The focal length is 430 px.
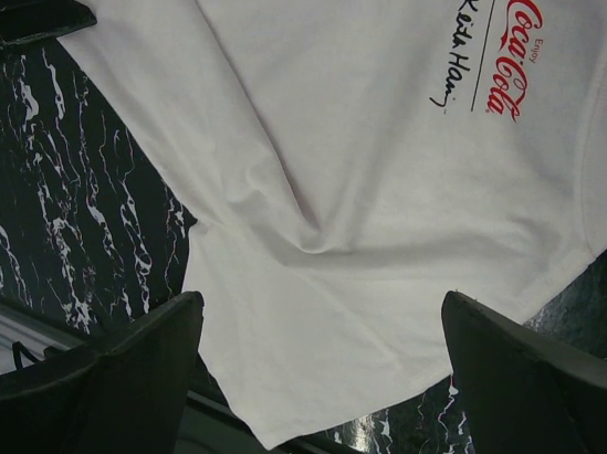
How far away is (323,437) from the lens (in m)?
0.41

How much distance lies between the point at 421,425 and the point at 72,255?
0.44 metres

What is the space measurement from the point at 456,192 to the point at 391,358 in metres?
0.15

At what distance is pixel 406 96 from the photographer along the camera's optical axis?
27.7cm

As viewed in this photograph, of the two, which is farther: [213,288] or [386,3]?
[213,288]

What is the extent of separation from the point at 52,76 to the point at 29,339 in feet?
1.38

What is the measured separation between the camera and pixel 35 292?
24.04 inches

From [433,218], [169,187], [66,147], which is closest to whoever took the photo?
[433,218]

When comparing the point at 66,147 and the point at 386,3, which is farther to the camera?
the point at 66,147

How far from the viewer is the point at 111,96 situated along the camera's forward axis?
0.38 metres

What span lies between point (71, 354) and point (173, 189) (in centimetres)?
31.8

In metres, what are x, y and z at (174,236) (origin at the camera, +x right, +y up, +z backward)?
(-0.126, -0.010, -0.430)

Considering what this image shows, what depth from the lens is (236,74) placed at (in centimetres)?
33.8

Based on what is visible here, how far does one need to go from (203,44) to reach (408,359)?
0.963ft

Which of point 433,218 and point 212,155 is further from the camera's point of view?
point 212,155

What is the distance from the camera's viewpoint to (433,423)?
1.114 feet

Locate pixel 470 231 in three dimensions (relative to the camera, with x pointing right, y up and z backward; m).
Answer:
(0.110, -0.003, -0.280)

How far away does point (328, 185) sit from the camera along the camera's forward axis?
1.065 ft

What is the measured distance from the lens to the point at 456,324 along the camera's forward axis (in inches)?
5.14

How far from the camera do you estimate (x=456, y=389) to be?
0.32m

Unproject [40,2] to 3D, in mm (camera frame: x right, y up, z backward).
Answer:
(-197, 168, -340)

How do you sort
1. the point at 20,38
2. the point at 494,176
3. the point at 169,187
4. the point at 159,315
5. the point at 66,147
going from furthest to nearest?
1. the point at 66,147
2. the point at 169,187
3. the point at 20,38
4. the point at 494,176
5. the point at 159,315

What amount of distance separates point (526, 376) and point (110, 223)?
46.9 centimetres
